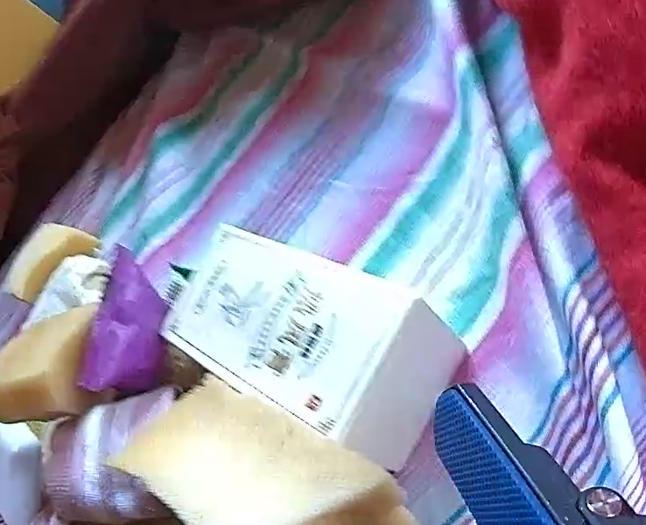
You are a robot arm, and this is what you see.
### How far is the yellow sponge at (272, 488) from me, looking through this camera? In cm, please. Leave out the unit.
12.5

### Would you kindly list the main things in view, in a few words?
White box, yellowish blocks, purple item, striped cloth, red fabric, blue-and-black gripper part

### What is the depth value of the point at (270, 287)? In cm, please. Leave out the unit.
18.2

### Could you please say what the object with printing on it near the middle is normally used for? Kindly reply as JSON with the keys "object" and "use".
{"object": "box", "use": "packaging and holding items"}

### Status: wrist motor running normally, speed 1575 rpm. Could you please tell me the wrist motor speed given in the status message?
The wrist motor speed is 1575 rpm.

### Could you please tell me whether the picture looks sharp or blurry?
The picture looks somewhat blurry, and the printed text is hard to read.

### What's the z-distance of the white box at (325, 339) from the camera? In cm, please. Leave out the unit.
16.0

